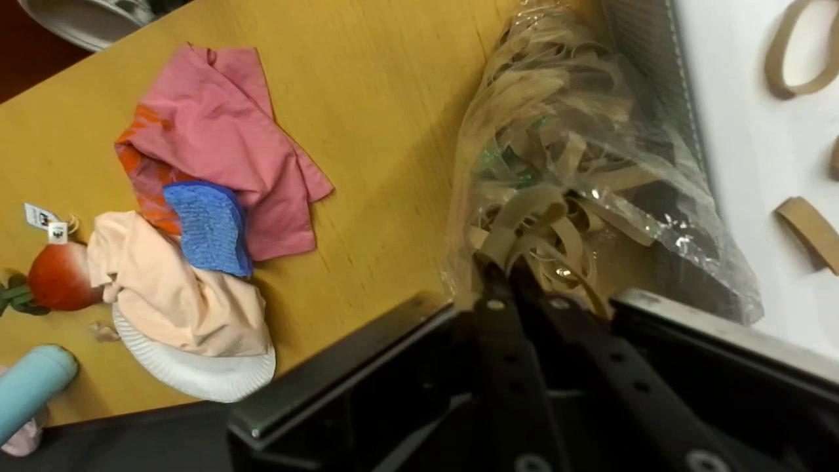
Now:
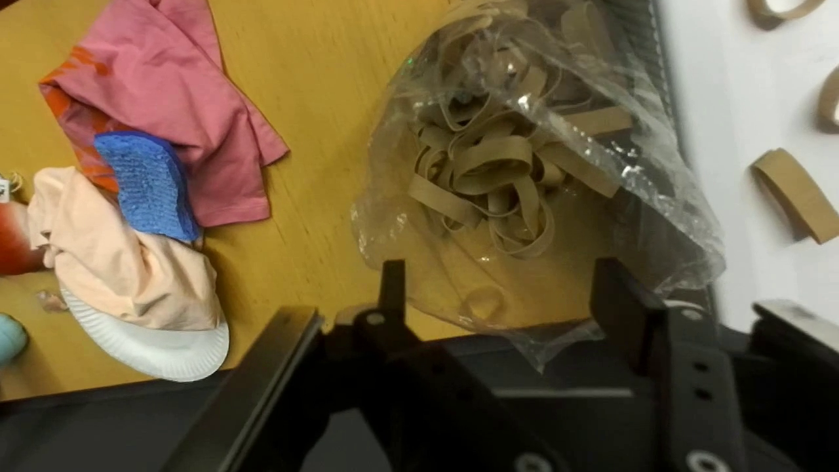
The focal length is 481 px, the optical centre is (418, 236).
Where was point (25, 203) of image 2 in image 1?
[83, 244]
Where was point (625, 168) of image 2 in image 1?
[679, 238]
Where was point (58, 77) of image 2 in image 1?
[131, 137]
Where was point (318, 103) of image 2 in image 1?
[361, 145]
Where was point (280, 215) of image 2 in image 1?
[324, 246]
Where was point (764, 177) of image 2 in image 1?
[786, 220]
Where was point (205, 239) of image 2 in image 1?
[253, 270]
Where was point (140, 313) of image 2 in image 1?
[198, 343]
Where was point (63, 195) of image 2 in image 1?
[127, 238]
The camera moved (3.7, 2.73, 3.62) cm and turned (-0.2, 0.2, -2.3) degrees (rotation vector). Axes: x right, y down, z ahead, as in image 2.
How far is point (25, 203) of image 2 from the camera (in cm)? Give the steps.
Match in image 1: (83, 244)
Lens distortion: small
With the camera's turn undone = (83, 244) rotated by (0.2, -0.2, 2.3) degrees = (80, 229)
Disparity in x = 80 − 25 = 55 px
Pixels from centre = 80 − 418 = -338 px
Depth = (focal length × move right − pixels from centre × move ahead) / disparity = (481 × 3.7 − (-338) × 3.62) / 55 = (1779.7 − (-1223.56)) / 55 = 3003.26 / 55 = 54.6 cm
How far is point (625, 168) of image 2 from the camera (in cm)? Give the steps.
Match in image 1: (679, 238)
Lens distortion: small
With the camera's turn undone = (679, 238) rotated by (0.2, -0.2, 2.3) degrees = (677, 247)
Disparity in y = 247 − 168 = 79 px
Pixels from centre = 247 − 236 = 11 px
Depth = (focal length × move down − pixels from centre × move ahead) / disparity = (481 × 2.73 − 11 × 3.62) / 79 = (1313.13 − 39.82) / 79 = 1273.31 / 79 = 16.1 cm
